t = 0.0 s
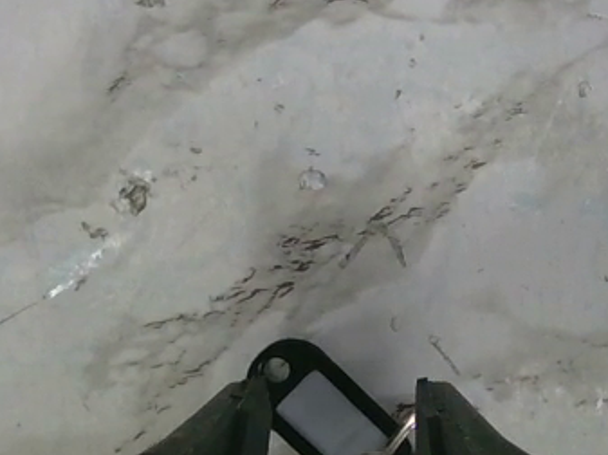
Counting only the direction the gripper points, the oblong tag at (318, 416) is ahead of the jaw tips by 1.1 cm.
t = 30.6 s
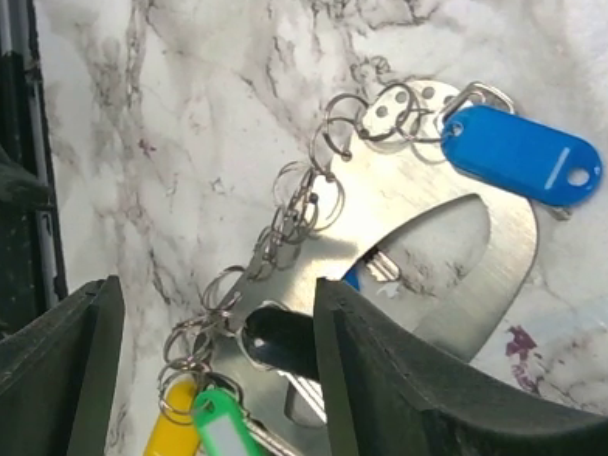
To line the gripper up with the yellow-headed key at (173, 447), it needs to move 2.2 cm left.
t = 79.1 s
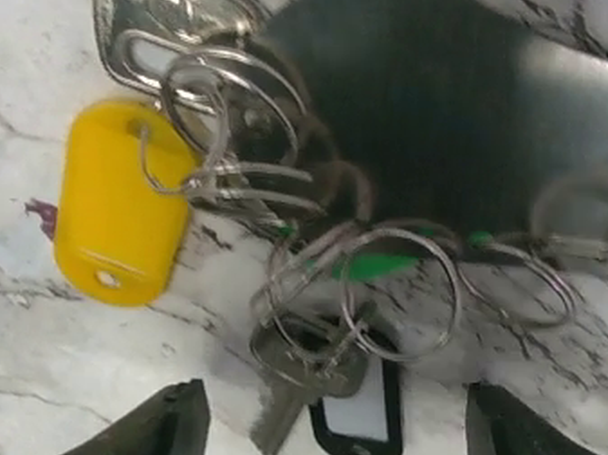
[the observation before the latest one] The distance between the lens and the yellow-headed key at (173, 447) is 25.5 cm.
